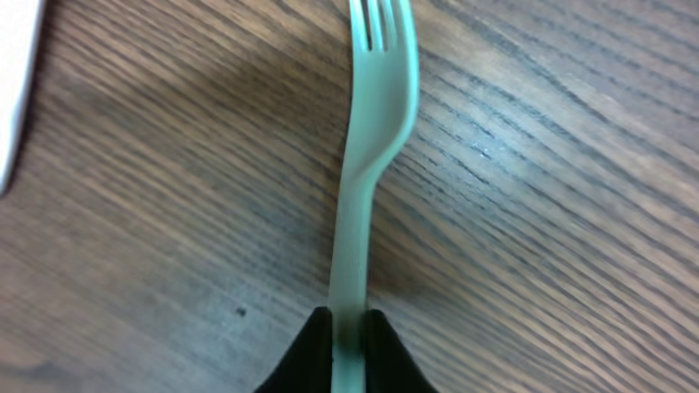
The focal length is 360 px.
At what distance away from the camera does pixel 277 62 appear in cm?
10.2

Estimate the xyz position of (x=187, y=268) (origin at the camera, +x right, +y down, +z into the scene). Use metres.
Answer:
(-0.052, 0.022, 0.113)

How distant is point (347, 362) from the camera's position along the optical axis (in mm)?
103

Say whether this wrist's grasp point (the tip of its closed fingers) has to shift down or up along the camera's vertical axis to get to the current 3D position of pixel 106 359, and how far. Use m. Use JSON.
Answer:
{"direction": "down", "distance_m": 0.021}

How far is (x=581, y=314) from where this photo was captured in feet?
0.353

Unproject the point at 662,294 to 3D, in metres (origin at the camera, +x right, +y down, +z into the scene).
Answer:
(0.093, 0.029, 0.105)

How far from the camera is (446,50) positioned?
0.326ft

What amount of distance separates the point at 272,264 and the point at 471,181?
0.065m

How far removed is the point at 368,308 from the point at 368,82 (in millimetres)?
68

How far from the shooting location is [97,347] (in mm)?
119

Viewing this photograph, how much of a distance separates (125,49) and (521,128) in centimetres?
11.8

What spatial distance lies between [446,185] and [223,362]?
0.092 meters

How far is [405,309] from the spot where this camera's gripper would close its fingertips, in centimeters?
2.4

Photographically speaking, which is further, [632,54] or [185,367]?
[185,367]

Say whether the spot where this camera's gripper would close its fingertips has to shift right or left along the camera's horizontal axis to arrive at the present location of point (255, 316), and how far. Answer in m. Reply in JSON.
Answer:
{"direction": "left", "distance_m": 0.030}

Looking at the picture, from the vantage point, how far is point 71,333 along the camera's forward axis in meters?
0.119

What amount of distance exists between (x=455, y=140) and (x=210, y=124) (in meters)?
0.073

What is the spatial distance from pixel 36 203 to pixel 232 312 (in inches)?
2.83

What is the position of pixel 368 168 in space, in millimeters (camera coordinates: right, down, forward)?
(5, -8, 104)

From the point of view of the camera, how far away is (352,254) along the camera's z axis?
10.8cm

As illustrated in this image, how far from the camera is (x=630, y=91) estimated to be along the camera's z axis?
9.8cm

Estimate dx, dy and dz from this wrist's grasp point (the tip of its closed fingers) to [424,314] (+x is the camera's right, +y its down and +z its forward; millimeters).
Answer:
(24, 3, 15)

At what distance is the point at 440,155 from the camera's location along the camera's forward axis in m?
0.103
